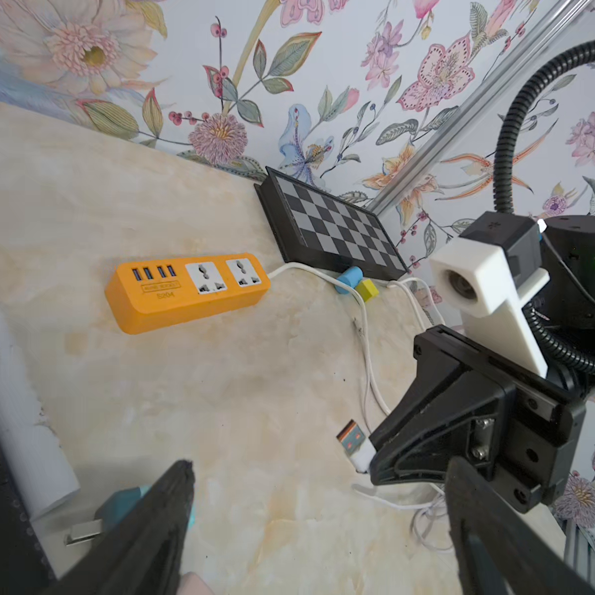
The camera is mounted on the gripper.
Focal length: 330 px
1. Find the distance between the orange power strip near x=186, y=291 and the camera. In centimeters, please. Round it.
~30 cm
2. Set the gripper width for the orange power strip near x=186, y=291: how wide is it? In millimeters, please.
~56 mm
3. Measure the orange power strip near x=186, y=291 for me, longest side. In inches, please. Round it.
~6 in
